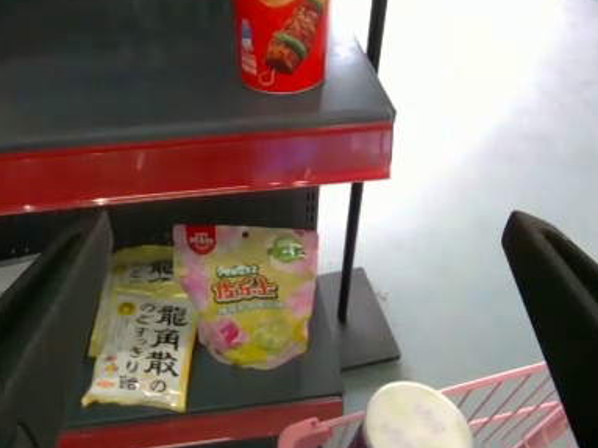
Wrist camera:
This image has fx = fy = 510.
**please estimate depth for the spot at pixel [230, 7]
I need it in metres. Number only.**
0.510

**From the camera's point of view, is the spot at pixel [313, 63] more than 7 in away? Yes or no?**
yes

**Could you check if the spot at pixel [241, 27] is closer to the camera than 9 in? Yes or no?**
no

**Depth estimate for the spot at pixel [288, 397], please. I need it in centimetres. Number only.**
64.8

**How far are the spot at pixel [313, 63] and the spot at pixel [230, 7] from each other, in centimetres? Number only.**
19.1

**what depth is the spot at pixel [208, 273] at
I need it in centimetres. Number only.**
60.4

